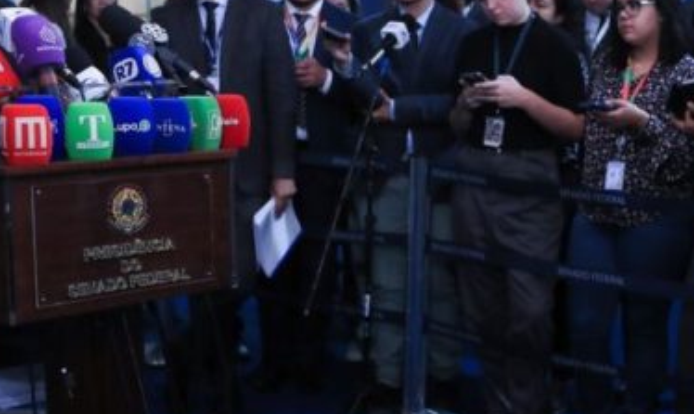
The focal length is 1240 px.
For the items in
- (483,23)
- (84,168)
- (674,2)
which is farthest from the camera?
(483,23)

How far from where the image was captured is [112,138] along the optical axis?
1.92 metres

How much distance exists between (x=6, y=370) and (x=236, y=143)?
571 mm

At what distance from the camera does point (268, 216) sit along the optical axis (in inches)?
171

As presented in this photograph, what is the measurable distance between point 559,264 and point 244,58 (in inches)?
53.2

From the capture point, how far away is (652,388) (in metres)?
3.99

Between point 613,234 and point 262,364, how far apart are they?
1.78m

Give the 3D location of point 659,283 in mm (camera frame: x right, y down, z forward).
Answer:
(937, 228, 3663)

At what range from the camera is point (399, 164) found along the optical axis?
4.55 m

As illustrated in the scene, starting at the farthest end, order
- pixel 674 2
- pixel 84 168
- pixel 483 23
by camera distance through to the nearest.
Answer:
pixel 483 23 > pixel 674 2 > pixel 84 168

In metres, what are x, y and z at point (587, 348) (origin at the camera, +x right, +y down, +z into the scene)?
(0.80, 0.47, 4.10)

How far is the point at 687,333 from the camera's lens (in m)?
3.70

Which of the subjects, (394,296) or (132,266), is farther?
(394,296)

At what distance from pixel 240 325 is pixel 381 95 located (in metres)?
1.37

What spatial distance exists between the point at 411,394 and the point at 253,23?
144 centimetres

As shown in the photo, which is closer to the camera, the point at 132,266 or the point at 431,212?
the point at 132,266

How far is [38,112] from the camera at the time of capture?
184 cm

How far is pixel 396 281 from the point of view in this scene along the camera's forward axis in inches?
185

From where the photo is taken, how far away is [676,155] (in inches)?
149

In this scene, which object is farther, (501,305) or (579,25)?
(579,25)

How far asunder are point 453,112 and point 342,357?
1.68m

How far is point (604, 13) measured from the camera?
17.8 ft

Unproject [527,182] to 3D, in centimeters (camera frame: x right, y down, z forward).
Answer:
(59, -8, 402)
